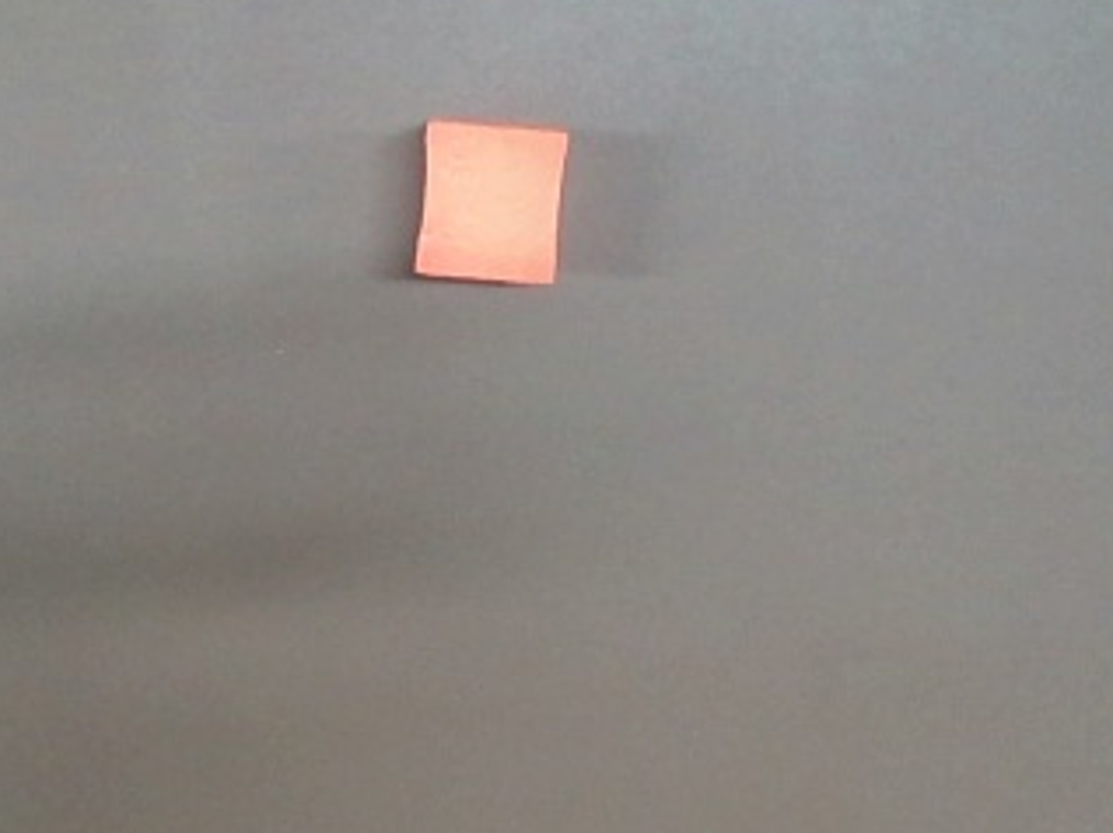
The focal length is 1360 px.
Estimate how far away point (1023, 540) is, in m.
0.663
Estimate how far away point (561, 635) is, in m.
0.678
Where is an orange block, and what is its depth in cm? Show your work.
Location: (495, 173)
Edge pixels: (485, 278), (497, 128)
Size in the image = sqrt((497 - 485)^2 + (278 - 128)^2) = 150 px
Physical size: about 6.2 cm
Distance from the camera = focal length * physical size / size in the image = 1360 * 6.2 / 150 = 56.2 cm
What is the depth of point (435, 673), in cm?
68.4
